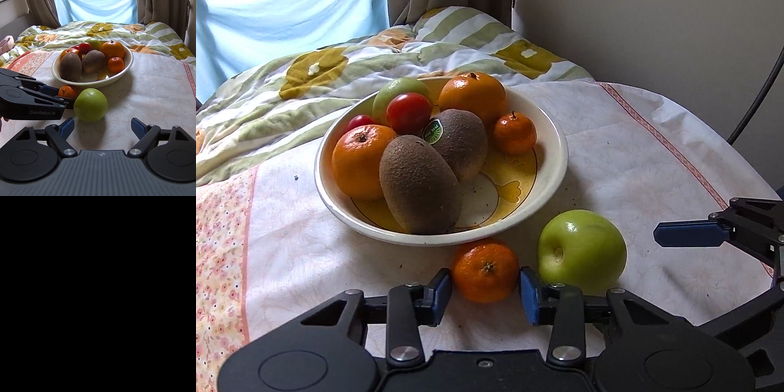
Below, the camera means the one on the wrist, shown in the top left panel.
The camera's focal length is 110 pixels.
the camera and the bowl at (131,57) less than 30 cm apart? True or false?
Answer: true
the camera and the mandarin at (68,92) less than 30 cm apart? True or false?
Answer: true
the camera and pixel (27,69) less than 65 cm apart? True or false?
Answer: true
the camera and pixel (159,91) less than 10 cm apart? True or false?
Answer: false
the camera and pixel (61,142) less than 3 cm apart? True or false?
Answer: false
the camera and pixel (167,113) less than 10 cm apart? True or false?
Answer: false
